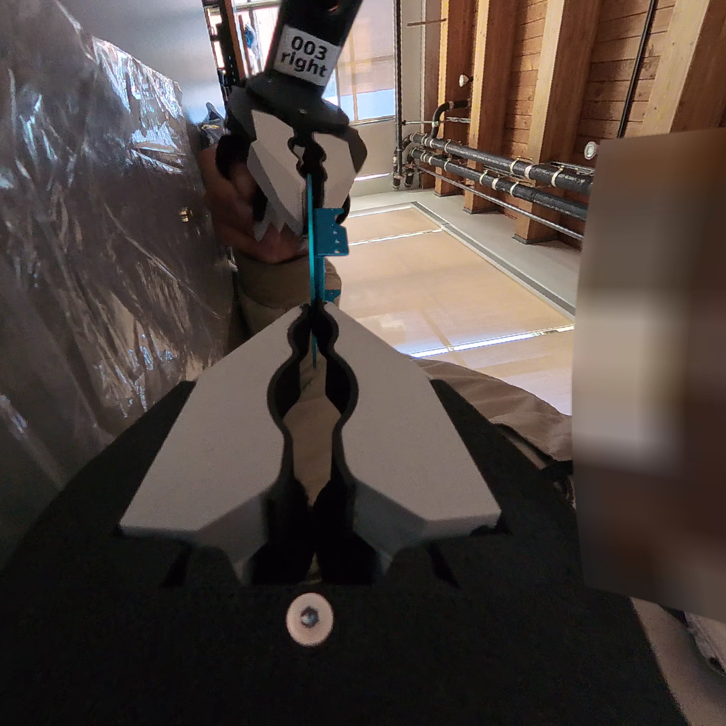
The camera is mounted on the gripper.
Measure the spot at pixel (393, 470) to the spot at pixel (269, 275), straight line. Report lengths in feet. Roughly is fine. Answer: 1
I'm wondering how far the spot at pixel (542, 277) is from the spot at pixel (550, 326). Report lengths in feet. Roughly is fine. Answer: 2
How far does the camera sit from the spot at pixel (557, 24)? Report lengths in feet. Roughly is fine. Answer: 10
